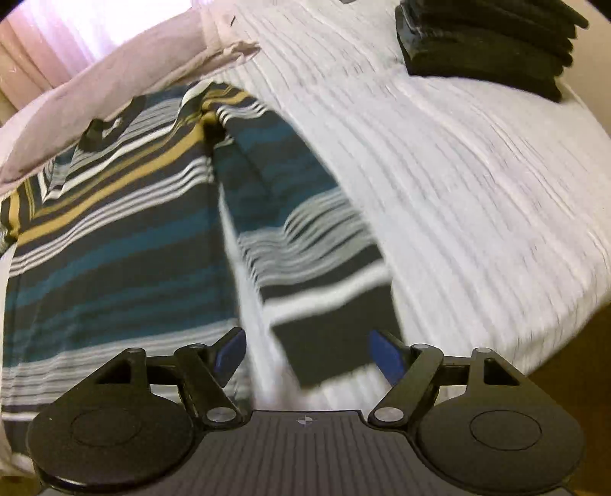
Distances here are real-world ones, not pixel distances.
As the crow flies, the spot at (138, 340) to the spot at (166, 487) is 11 in.
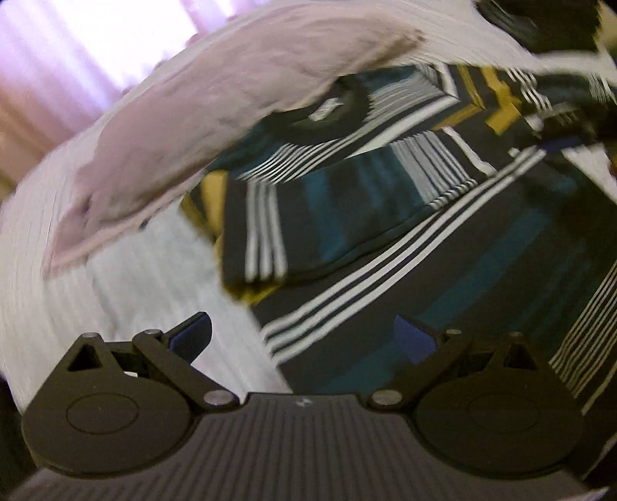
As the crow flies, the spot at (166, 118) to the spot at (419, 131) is 15 in.
